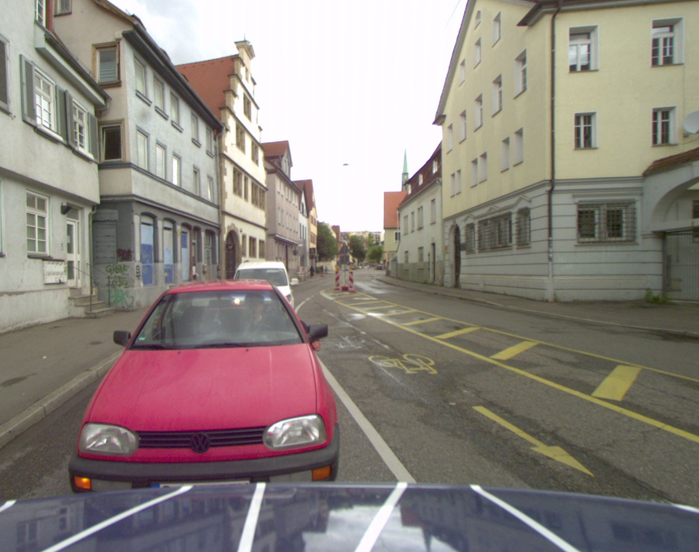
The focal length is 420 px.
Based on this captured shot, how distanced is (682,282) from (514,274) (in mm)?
5202

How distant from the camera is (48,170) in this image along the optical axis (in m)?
9.24

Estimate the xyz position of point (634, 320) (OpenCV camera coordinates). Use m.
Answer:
(7.64, 1.24, 13.73)

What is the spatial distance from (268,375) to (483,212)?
21.8 metres

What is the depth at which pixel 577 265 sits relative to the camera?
17628 mm

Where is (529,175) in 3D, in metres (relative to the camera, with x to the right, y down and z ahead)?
(6.76, -4.00, 18.56)

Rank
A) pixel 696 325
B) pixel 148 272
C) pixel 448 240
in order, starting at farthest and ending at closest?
pixel 448 240, pixel 148 272, pixel 696 325

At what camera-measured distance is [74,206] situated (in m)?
11.0

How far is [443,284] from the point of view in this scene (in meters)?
29.7

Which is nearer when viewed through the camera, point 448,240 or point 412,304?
point 412,304

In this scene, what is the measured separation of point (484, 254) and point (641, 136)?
7.76 m

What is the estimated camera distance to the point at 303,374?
10.3 ft

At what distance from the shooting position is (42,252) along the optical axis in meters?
9.59

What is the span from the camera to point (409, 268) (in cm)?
4004

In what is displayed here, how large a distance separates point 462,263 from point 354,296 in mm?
7717

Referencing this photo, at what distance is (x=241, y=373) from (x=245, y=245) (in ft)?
85.1

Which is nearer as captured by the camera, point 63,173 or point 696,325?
point 63,173

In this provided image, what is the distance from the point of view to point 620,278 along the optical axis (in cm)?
1775

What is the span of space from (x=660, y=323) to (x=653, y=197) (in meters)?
6.42

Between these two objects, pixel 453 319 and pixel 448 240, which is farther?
pixel 448 240

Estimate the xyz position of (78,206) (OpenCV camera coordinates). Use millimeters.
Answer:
(-8259, -2127, 11221)

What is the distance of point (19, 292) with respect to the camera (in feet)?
27.1

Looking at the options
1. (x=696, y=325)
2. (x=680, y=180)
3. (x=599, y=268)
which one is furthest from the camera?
(x=599, y=268)
